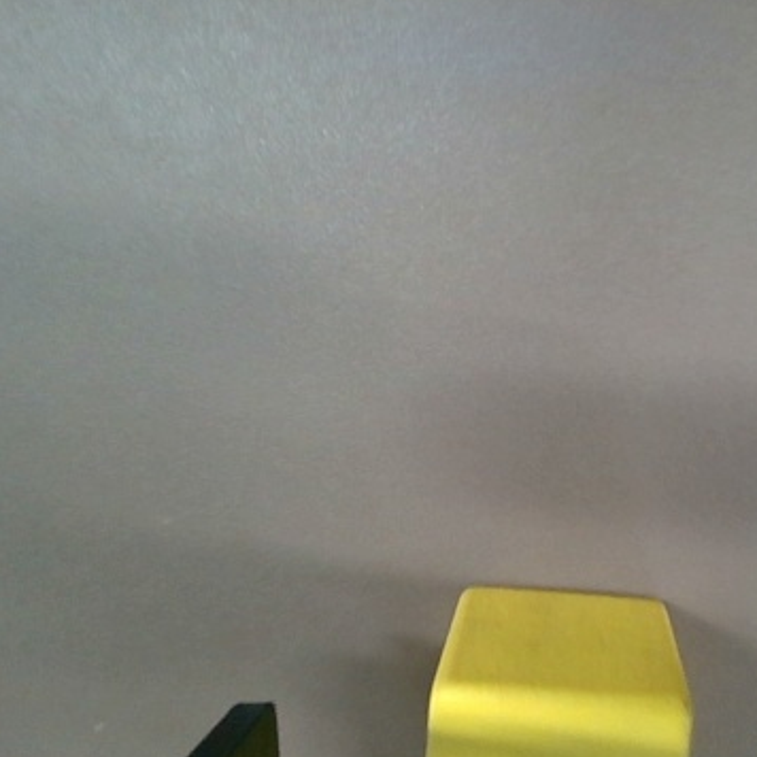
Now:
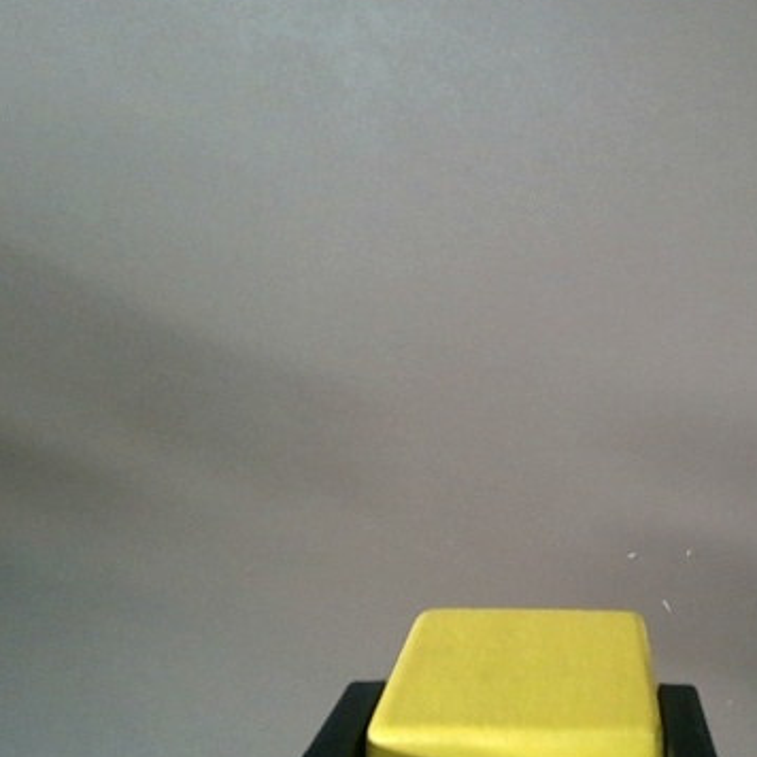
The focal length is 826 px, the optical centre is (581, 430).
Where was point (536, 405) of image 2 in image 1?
[198, 448]
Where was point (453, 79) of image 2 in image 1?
out of view
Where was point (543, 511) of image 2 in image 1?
[257, 651]
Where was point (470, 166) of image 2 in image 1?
out of view
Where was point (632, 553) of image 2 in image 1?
hidden
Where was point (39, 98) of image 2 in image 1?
out of view
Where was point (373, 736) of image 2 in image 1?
on the gripper
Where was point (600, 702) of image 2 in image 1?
moved
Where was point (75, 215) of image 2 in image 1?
out of view
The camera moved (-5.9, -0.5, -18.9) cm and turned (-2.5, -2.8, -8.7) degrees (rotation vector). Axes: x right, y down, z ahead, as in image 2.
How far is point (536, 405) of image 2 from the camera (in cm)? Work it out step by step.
Same point in image 1: (198, 448)
Lens distortion: small
With the camera's turn undone = (198, 448) rotated by (2.5, 2.8, 8.7) degrees = (250, 358)
Shift in x = 250 - 536 = -286 px
Pixels from centre = 250 - 581 = -331 px
Depth = (focal length · move right - pixels from centre · move ahead) / shift = (826 · (-5.9) - (-331) · (-18.9)) / (-286) = (-4873.4 - 6255.9) / (-286) = -11129.3 / (-286) = 38.9 cm
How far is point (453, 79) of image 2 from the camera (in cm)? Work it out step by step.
Same point in image 1: out of view, so can't triangulate
Estimated depth ≈ 35.2 cm
